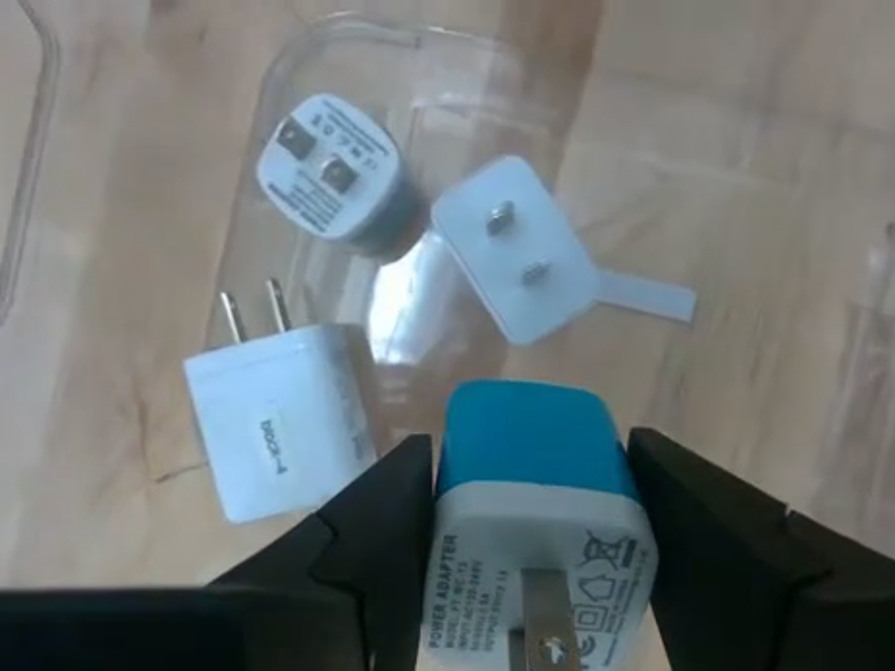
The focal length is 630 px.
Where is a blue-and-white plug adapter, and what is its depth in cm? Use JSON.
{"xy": [544, 552], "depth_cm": 8.1}
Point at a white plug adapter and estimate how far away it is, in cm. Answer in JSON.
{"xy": [271, 384], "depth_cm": 16.0}
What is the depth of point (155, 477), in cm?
19.6
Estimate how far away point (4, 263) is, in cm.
19.6
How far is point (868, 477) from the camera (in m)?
0.187
